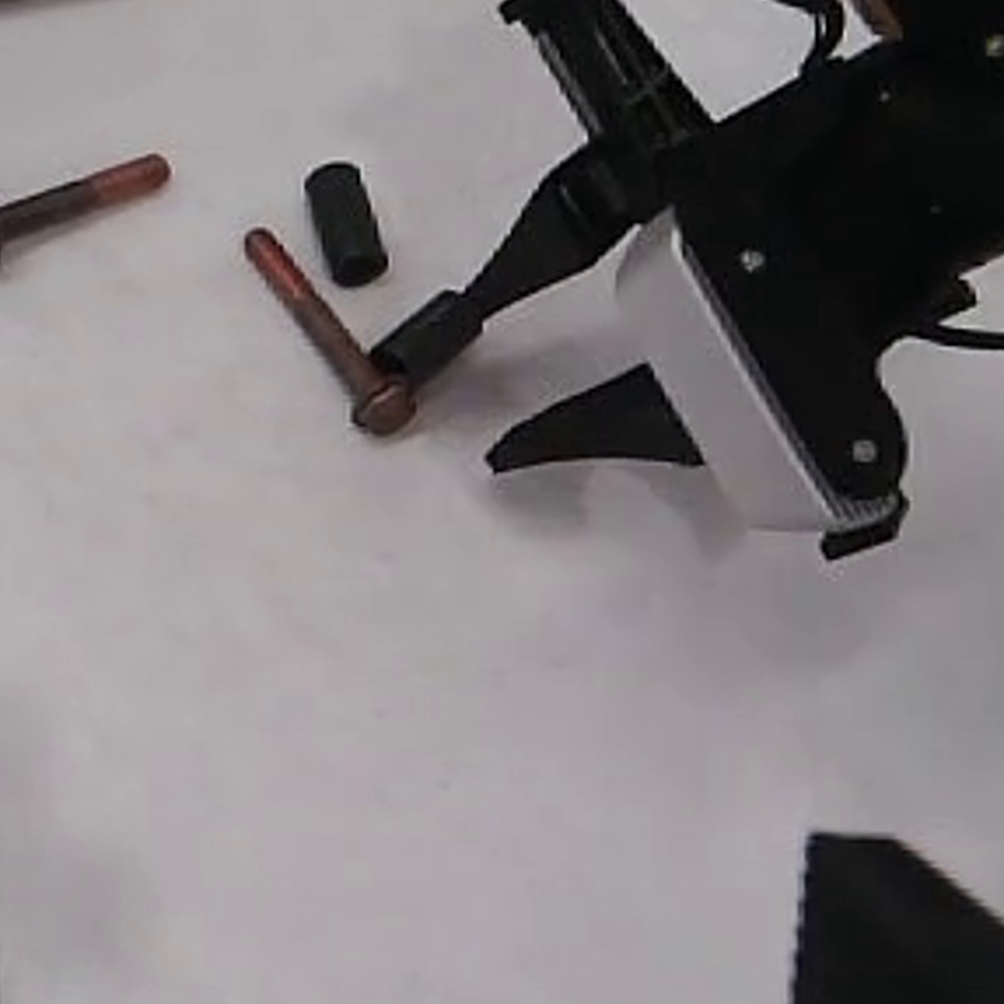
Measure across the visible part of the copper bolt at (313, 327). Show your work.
Actual size ≈ 7.3 cm
Edges: (245, 251), (404, 428)
Apparent size = √((404 - 245)² + (428 - 251)²) = 238 px
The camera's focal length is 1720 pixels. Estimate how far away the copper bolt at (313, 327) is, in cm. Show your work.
Depth = focal length × actual size / apparent size = 1720 × 7.3 / 238 = 52.8 cm
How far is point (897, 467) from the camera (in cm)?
36.9
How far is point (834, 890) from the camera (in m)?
0.109
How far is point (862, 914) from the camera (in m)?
0.104
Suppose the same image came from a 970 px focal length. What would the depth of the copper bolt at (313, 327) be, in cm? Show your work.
Depth = focal length × actual size / apparent size = 970 × 7.3 / 238 = 29.8 cm
